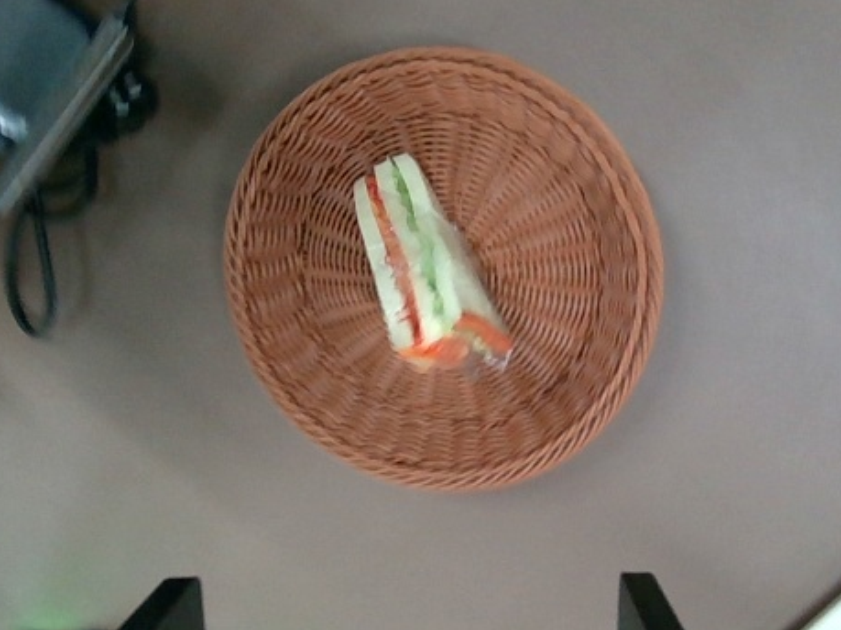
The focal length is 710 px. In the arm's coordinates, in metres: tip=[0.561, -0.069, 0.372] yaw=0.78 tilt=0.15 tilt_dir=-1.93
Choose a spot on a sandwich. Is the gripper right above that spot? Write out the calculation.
Sandwich: pixel (425, 266)
Where the gripper would land: (554, 306)
Error right in the picture ≈ -0.079 m
Error up in the picture ≈ 0.035 m
Picture right, in the arm's axes = (cos(yaw), sin(yaw)) = (cos(0.78), sin(0.78)) = (0.711, 0.703)
Picture up, in the arm's axes = (-sin(yaw), cos(yaw)) = (-0.703, 0.711)
Move = error right * picture right + error up * picture up = -0.079 * (0.711, 0.703) + 0.035 * (-0.703, 0.711) = (-0.081, -0.031) m
Target = tip + move = (0.561, -0.069) + (-0.081, -0.031) = (0.480, -0.100) m
Length of the move = sqrt((-0.081)^2 + (-0.031)^2) = 0.087 m
Lined up (within 0.02 m)? 0.087 >= 0.02, so no
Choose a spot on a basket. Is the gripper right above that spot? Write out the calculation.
Basket: pixel (567, 173)
Where the gripper would land: (554, 306)
Error right in the picture ≈ 0.008 m
Error up in the picture ≈ 0.092 m
Picture right, in the arm's axes = (cos(yaw), sin(yaw)) = (cos(0.78), sin(0.78)) = (0.711, 0.703)
Picture up, in the arm's axes = (-sin(yaw), cos(yaw)) = (-0.703, 0.711)
Move = error right * picture right + error up * picture up = 0.008 * (0.711, 0.703) + 0.092 * (-0.703, 0.711) = (-0.059, 0.071) m
Target = tip + move = (0.561, -0.069) + (-0.059, 0.071) = (0.502, 0.002) m
Length of the move = sqrt((-0.059)^2 + 0.071^2) = 0.092 m
Lined up (within 0.02 m)? 0.092 >= 0.02, so no
